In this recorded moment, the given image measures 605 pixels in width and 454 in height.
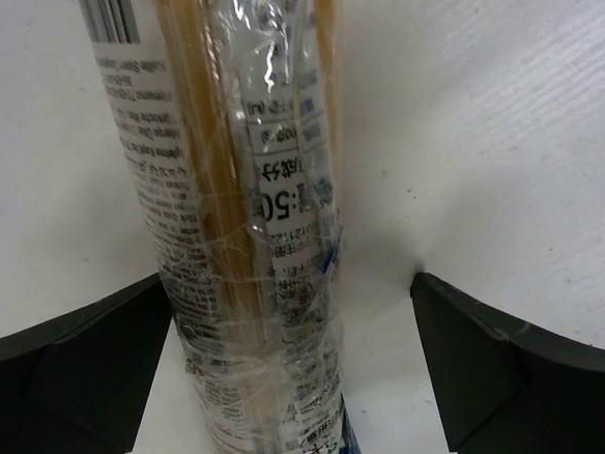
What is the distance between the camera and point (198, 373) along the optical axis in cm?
13.6

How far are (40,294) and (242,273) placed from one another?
111 mm

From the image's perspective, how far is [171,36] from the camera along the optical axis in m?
0.08

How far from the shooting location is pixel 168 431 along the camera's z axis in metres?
0.22

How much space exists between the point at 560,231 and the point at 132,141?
134 mm

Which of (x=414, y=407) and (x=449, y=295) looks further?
(x=414, y=407)

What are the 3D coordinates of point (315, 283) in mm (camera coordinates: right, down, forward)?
(4, 16, 116)

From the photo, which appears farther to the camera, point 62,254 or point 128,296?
point 62,254

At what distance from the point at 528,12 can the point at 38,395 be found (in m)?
0.14

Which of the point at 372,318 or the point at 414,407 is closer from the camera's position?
the point at 372,318

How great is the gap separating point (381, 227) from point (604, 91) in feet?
0.24

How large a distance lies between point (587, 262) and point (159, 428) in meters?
0.22

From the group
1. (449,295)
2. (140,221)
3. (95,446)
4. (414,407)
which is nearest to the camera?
(95,446)

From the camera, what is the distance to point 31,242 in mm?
153

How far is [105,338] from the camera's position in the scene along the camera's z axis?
0.10 meters

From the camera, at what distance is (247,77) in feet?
0.27

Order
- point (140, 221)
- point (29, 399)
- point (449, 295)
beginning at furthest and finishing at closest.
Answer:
point (140, 221) > point (449, 295) > point (29, 399)

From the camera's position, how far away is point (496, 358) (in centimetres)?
8.5

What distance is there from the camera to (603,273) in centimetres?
14.0

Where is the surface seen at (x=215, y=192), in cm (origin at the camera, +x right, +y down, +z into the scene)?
(-2.0, -0.8, 9.5)

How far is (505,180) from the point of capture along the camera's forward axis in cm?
12.5

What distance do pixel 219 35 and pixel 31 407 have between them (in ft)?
0.25

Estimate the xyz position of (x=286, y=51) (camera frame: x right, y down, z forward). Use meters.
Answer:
(-0.003, -0.036, 0.083)
